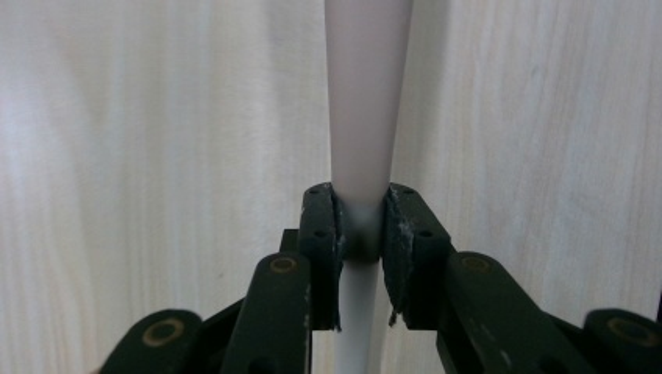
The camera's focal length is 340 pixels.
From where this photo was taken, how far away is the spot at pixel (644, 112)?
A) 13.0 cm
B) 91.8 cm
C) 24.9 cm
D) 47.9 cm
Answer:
A
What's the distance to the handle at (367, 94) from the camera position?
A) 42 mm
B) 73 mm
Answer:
B
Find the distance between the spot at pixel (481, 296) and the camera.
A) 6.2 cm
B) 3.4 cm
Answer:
A
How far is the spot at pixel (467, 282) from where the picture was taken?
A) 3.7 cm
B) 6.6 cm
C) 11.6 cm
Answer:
B
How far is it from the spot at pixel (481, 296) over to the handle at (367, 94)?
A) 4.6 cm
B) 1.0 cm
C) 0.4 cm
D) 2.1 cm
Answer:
A
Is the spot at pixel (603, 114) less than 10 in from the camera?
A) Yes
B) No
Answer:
A
